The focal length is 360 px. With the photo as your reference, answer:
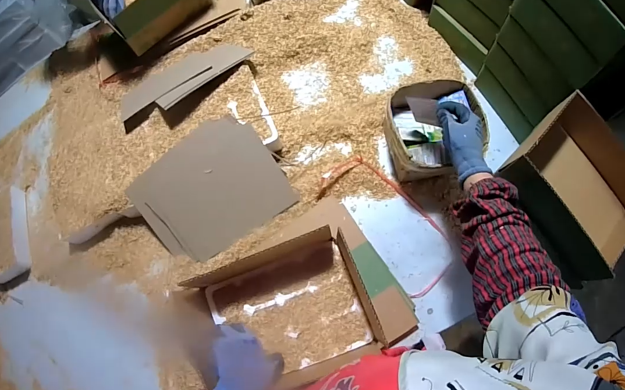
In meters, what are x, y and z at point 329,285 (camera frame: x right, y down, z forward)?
(0.027, 0.147, 0.566)

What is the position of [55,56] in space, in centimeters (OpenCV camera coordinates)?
(-88.5, -47.6, 92.3)

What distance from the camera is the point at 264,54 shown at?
2.630 feet

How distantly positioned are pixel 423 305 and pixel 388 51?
0.589 metres

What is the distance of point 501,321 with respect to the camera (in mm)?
341

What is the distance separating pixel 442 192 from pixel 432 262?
145mm

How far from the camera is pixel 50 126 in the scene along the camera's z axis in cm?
86.1

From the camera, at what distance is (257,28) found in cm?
80.6

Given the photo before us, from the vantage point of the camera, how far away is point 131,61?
0.846m

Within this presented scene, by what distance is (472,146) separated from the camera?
1.644ft

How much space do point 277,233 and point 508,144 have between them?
0.544m

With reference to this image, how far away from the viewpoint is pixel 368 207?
2.346 ft

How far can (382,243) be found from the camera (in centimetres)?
69.2

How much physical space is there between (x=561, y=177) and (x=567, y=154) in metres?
0.050

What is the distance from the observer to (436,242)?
68.5 cm

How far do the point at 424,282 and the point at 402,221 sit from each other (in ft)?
0.432

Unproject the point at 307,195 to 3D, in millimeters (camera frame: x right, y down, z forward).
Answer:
(-10, 2, 706)

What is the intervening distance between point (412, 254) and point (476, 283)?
0.251m
